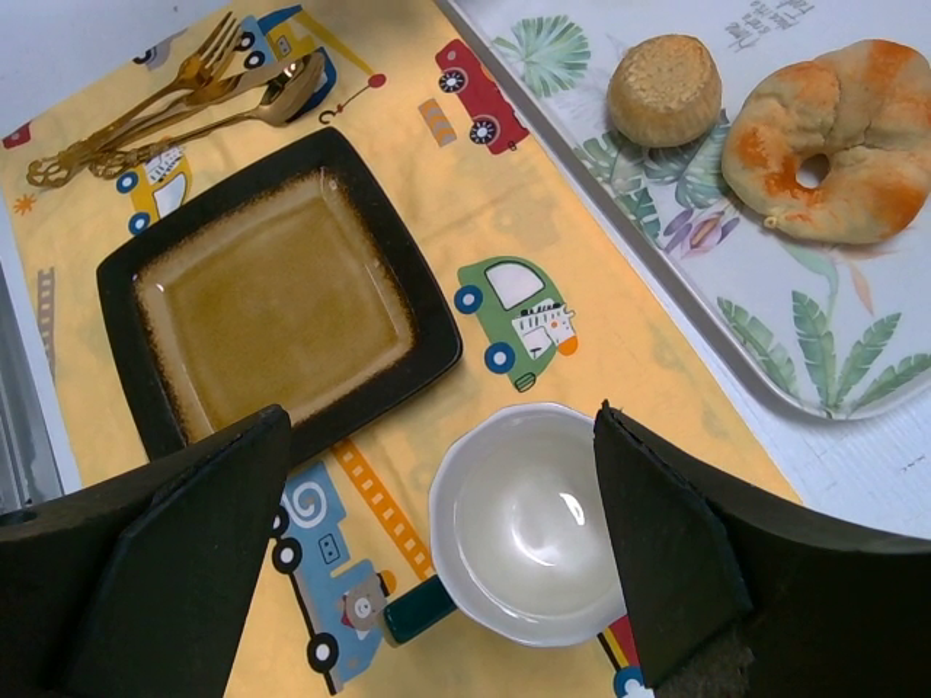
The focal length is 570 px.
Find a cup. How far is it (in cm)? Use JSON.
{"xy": [518, 530], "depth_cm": 28.6}
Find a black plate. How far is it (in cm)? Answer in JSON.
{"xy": [434, 352], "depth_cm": 32.0}
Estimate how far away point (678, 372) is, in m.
0.315
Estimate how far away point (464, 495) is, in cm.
21.6
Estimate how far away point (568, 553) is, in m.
0.291
